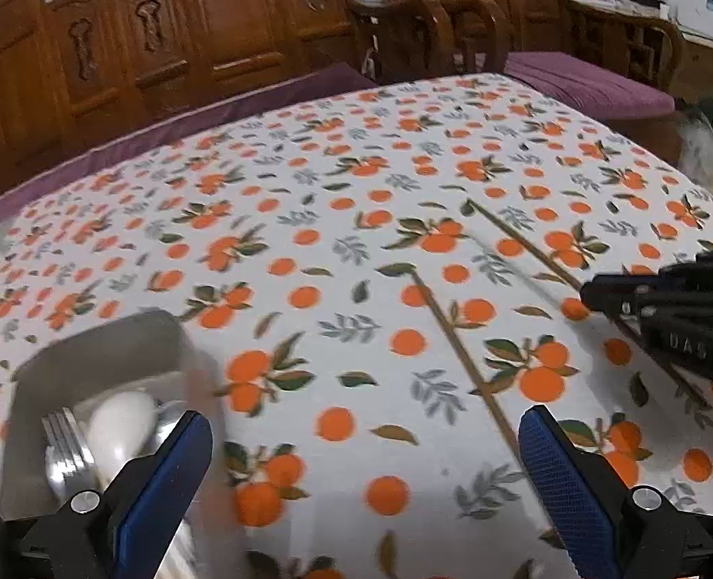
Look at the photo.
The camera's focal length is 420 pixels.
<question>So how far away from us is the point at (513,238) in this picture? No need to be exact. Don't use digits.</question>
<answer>thirty-one centimetres</answer>
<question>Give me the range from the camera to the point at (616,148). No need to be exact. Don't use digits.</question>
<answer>forty-two centimetres</answer>
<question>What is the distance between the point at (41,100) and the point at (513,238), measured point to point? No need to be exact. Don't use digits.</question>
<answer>one hundred thirty-five centimetres</answer>
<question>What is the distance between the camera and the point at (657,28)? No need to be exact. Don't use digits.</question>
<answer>eighty-three centimetres</answer>
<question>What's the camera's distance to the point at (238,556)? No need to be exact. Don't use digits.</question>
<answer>sixteen centimetres</answer>
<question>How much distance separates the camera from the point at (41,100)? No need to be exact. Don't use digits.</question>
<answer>ninety-two centimetres</answer>
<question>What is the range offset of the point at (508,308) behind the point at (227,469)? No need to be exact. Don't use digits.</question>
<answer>six centimetres</answer>
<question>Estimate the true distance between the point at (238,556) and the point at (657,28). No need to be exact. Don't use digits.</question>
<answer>one hundred forty-seven centimetres</answer>
